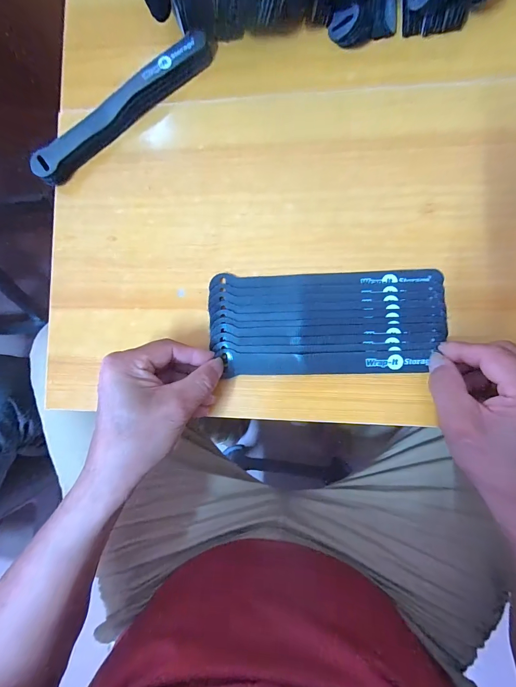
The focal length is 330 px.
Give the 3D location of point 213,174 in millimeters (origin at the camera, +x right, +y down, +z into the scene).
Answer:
(-42, -159, 311)

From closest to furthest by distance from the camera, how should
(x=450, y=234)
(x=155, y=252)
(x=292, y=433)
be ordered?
(x=450, y=234), (x=155, y=252), (x=292, y=433)

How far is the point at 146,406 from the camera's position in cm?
24.0

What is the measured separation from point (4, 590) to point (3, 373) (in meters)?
0.282

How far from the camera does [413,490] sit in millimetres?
368

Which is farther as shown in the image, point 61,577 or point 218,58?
point 218,58

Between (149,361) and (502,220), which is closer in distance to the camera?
(149,361)

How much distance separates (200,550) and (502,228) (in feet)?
1.417

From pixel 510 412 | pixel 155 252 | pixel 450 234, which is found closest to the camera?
pixel 510 412

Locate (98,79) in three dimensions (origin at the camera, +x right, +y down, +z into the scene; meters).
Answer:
(-0.173, -0.287, 0.357)

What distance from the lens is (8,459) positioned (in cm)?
49.5

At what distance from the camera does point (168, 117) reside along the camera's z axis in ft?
1.048

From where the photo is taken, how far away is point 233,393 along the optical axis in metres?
0.299

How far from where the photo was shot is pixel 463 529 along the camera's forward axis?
0.335 meters

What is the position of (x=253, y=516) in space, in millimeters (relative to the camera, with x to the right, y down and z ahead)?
(-5, 206, 391)

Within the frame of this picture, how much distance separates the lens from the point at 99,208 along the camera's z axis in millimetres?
325

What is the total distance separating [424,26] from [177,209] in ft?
0.863

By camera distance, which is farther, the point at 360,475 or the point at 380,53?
the point at 360,475

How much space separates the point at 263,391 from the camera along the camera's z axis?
30.1cm

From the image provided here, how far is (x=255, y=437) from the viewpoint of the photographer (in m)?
0.806

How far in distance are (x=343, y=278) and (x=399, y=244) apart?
55 millimetres

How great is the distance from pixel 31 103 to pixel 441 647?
96.7 centimetres

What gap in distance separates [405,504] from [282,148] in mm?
392
